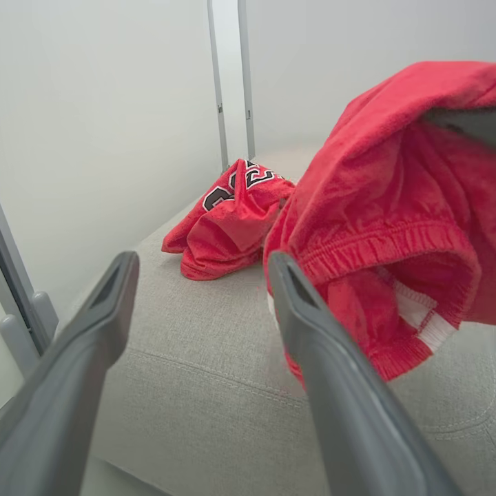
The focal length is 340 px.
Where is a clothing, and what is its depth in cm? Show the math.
Location: (218, 235)
Opposite edges: (186, 276), (278, 175)
Size in the image = sqrt((278 - 186)**2 + (276 - 175)**2) = 137 px
Real size ~ 17.8 cm
Distance = focal length * real size / size in the image = 340 * 17.8 / 137 = 44.2 cm
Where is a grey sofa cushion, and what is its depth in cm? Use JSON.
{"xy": [203, 428], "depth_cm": 34.3}
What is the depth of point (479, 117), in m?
0.148
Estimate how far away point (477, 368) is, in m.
0.295
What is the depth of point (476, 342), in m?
0.315
